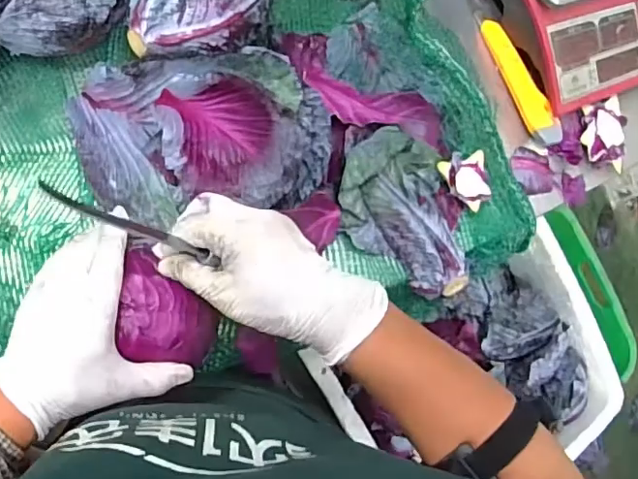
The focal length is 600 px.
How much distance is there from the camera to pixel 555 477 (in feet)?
1.010

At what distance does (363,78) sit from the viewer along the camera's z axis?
550 mm

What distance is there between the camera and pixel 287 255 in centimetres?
36.0

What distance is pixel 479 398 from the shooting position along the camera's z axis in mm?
342

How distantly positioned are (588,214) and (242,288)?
60.04 inches

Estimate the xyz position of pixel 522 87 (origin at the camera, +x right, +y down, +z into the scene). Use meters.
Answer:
(0.219, -0.151, 0.578)

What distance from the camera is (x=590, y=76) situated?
568 millimetres

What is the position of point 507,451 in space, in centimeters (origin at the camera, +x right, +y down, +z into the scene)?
(12.2, 12.2, 33.3)

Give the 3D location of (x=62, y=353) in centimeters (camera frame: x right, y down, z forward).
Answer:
(-15.4, 7.0, 33.1)

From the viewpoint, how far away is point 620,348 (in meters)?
1.255

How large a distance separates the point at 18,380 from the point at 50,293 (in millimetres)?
61

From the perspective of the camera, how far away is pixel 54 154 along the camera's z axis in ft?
1.597

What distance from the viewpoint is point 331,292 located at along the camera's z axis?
360mm

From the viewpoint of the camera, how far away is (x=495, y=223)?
551mm
